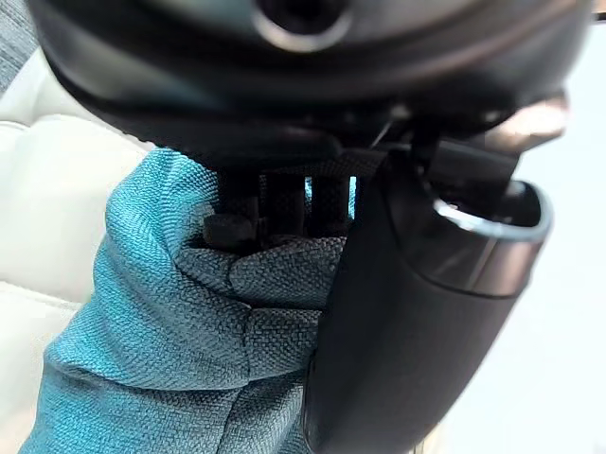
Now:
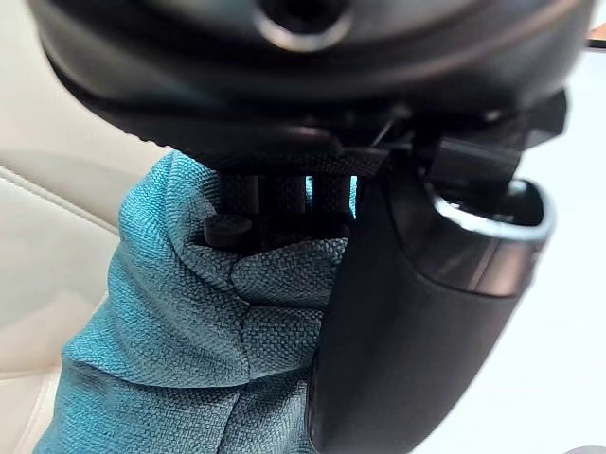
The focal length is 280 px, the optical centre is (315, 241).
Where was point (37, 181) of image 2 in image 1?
hidden
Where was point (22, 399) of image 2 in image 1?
hidden
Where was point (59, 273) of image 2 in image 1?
hidden
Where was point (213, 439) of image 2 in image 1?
moved
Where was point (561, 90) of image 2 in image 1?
on the gripper
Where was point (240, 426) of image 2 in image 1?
moved
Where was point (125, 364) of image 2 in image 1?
moved
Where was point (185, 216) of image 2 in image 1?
moved
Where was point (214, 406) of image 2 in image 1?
moved
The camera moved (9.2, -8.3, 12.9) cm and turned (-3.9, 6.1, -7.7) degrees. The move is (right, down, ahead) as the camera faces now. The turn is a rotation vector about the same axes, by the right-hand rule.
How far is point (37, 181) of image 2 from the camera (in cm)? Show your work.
Match in image 1: hidden, so can't triangulate
Estimated depth ~ 27.8 cm
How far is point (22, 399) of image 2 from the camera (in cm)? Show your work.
Match in image 1: hidden, so can't triangulate
Estimated depth ~ 31.7 cm
